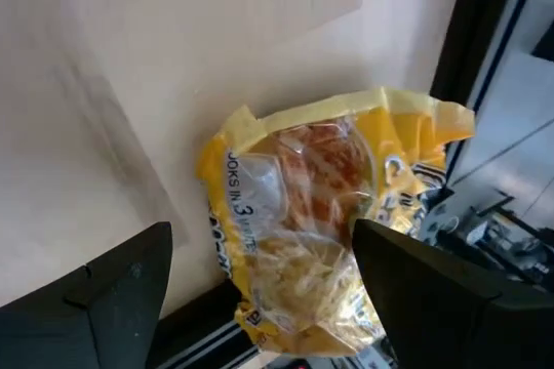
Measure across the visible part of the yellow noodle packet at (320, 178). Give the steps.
Physical span ≈ 11.3 cm
Edge pixels: (251, 337), (359, 91)
Span in the image = √((359 − 251)² + (337 − 91)²) = 269 px
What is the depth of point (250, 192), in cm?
10.4
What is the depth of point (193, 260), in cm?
15.9
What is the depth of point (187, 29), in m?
0.092
